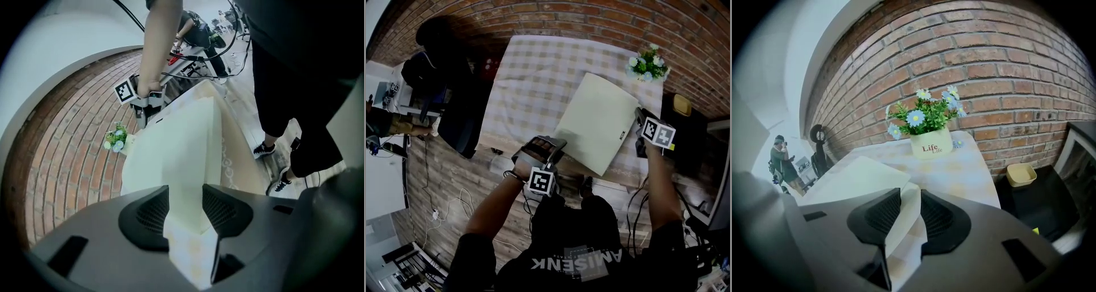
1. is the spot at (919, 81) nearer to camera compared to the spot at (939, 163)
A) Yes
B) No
B)
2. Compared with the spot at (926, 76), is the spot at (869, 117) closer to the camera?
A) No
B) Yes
A)
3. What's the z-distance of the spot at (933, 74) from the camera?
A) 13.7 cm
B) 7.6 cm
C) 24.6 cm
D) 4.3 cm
C)
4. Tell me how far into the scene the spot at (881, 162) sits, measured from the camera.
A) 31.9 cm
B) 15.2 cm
A)
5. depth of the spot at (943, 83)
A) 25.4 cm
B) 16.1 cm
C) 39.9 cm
A)
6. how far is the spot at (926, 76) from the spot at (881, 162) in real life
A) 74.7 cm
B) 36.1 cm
B)
